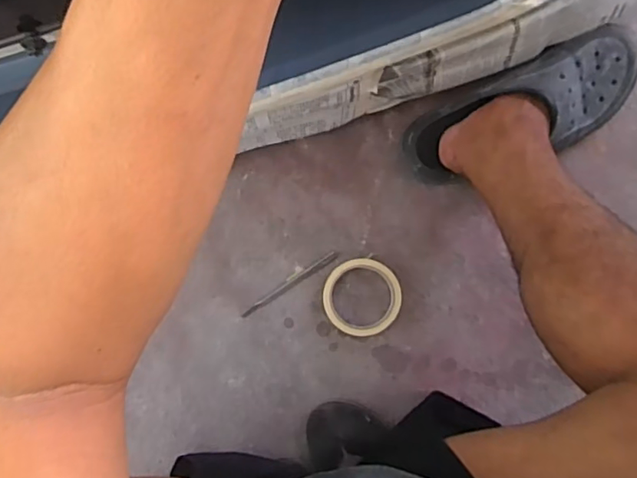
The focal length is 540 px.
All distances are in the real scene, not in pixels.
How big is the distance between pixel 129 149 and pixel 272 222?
21.69 inches

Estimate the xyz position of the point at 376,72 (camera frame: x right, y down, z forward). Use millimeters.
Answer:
(58, -169, 559)

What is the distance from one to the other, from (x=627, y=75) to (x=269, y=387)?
563mm

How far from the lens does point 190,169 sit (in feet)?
0.591

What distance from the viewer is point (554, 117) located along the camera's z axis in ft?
2.015

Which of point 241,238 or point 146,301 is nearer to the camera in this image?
point 146,301

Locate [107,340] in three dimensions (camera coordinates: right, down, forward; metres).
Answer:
(-0.085, 0.041, 0.215)

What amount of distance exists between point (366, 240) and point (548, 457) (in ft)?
1.100

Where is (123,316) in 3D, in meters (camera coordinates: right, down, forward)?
(-0.077, 0.031, 0.211)

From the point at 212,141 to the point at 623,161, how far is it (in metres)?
0.691

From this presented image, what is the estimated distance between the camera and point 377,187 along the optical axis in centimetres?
71.8

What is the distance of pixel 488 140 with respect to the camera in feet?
1.999

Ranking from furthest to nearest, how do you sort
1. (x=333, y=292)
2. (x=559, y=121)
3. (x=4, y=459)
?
(x=333, y=292)
(x=559, y=121)
(x=4, y=459)

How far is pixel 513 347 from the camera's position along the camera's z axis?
0.700 meters

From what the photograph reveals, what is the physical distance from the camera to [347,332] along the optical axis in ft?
2.267

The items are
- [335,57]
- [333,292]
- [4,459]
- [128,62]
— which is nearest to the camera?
[128,62]

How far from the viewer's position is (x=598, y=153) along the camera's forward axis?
0.719 metres

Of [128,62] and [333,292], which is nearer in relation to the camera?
[128,62]

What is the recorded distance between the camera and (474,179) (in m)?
0.621

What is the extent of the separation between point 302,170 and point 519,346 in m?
0.354

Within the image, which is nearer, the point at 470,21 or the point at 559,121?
the point at 470,21

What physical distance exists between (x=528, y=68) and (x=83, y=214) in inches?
23.82

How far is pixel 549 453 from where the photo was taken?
450 millimetres
